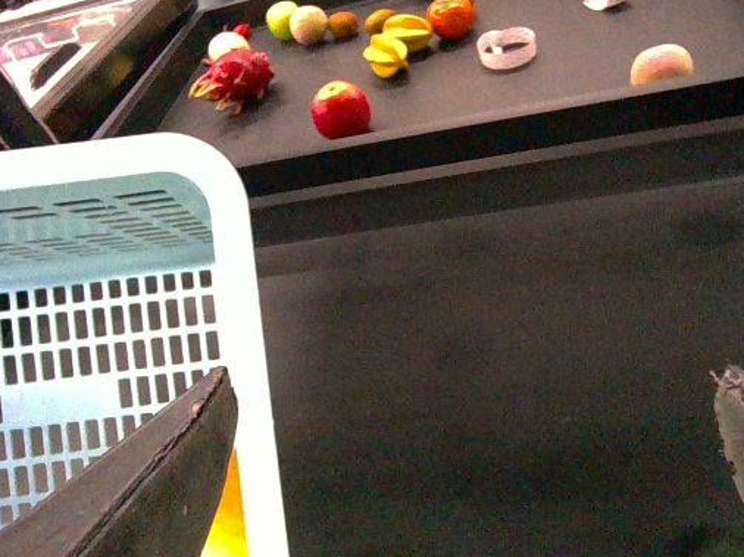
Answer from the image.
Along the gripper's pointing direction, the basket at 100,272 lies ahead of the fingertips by 28.9 centimeters.
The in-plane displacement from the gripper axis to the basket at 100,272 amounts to 24.2 centimeters left and 16.2 centimeters down.
